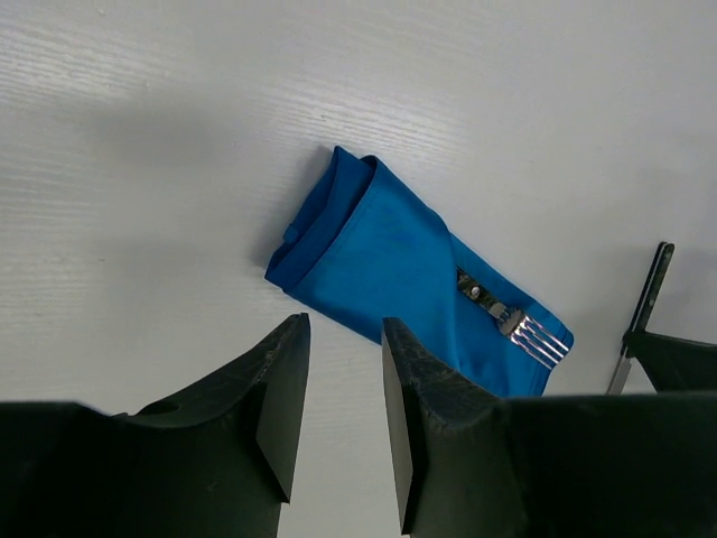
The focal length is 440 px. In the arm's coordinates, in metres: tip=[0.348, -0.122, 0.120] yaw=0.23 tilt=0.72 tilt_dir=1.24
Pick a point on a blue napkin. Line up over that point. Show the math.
Blue napkin: at (366, 254)
Where the gripper would land: (275, 259)
Offset right in the image: about 0.048 m
Offset up in the image: about -0.001 m
Image right, in the arm's axes = (cos(yaw), sin(yaw)) = (cos(0.23), sin(0.23)) = (0.974, 0.228)
Image up, in the arm's axes = (-sin(yaw), cos(yaw)) = (-0.228, 0.974)
Move = offset right * image right + offset up * image up = 0.048 * (0.974, 0.228) + (-0.001) * (-0.228, 0.974) = (0.047, 0.010) m
New position = tip + move = (0.348, -0.122) + (0.047, 0.010) = (0.395, -0.112) m
Distance to move = sqrt(0.047^2 + 0.010^2) = 0.048 m
Lined up to begin with (within 0.02 m)? 0.048 >= 0.02, so no
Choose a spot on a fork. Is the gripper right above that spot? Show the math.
Fork: at (519, 327)
Where the gripper would land: (275, 259)
Offset right in the image: about 0.179 m
Offset up in the image: about -0.075 m
Image right, in the arm's axes = (cos(yaw), sin(yaw)) = (cos(0.23), sin(0.23)) = (0.974, 0.228)
Image up, in the arm's axes = (-sin(yaw), cos(yaw)) = (-0.228, 0.974)
Move = offset right * image right + offset up * image up = 0.179 * (0.974, 0.228) + (-0.075) * (-0.228, 0.974) = (0.191, -0.032) m
New position = tip + move = (0.348, -0.122) + (0.191, -0.032) = (0.539, -0.154) m
Distance to move = sqrt(0.191^2 + (-0.032)^2) = 0.194 m
Lined up (within 0.02 m)? 0.194 >= 0.02, so no
